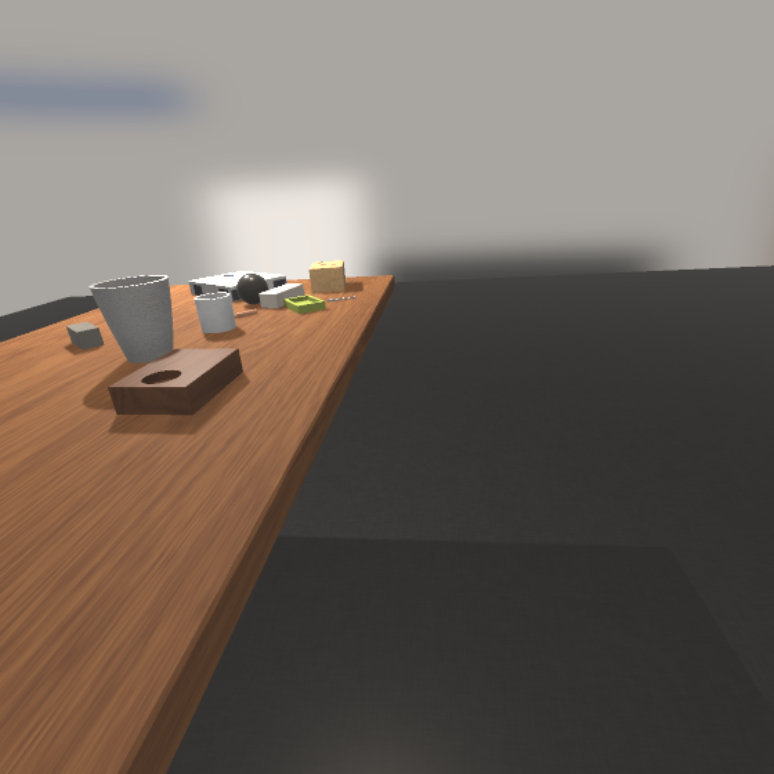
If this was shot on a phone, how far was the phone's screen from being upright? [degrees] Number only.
23
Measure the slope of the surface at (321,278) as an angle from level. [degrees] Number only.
90
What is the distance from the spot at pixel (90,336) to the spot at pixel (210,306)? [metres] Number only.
0.171
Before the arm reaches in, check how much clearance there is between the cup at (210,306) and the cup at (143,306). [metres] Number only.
0.063
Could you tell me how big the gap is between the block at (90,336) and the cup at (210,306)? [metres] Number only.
0.134
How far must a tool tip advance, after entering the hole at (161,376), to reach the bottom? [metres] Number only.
0.009
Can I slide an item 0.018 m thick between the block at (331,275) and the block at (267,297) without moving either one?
yes
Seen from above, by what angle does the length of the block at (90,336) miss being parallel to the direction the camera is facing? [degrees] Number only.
44
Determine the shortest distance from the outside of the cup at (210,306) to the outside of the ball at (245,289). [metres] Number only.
0.110
